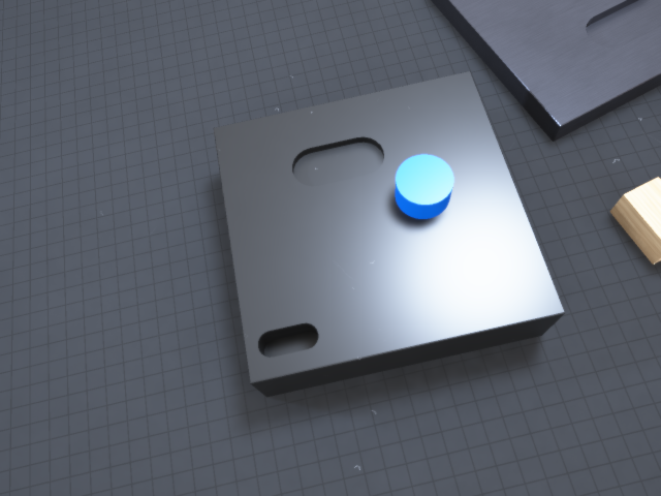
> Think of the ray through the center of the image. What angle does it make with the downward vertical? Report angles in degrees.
24 deg
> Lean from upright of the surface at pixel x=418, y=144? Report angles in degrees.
90 deg
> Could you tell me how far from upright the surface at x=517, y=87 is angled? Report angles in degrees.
1 deg
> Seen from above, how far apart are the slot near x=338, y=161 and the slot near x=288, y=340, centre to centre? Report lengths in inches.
4 inches
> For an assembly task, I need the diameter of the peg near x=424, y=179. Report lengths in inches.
1 inch
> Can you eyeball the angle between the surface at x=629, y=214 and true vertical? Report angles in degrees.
0 deg
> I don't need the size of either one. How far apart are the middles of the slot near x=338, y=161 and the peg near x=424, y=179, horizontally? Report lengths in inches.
2 inches
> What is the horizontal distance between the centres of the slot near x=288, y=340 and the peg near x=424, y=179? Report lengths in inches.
4 inches
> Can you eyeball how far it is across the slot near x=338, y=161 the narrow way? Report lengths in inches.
1 inch
